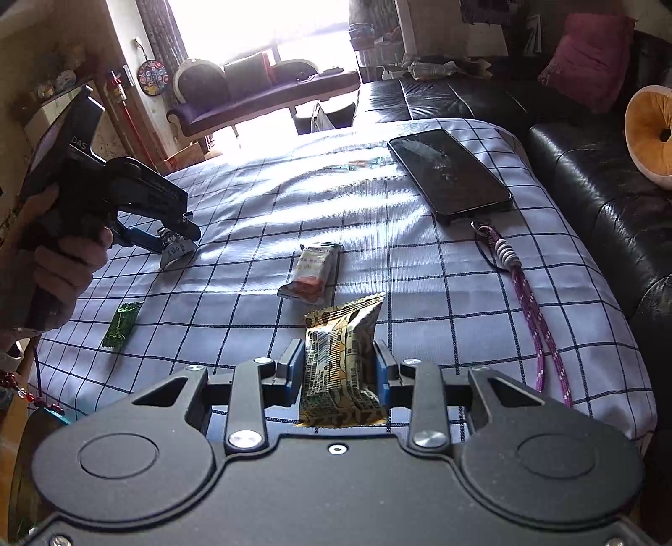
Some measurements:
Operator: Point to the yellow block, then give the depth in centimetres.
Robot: I don't see a yellow block.
Operator: How far from the camera would you say the orange-and-white snack bar is?
Robot: 23.0 centimeters
Operator: Do you have the small green packet in sight? Yes or no?
Robot: Yes
Operator: What depth does the camera see the black leather sofa at column 588, row 177 at?
Robot: 63.2 centimeters
Operator: Tell me which of the spot at column 342, row 9 and the spot at column 513, row 298 is more distant from the lens.
Robot: The spot at column 342, row 9
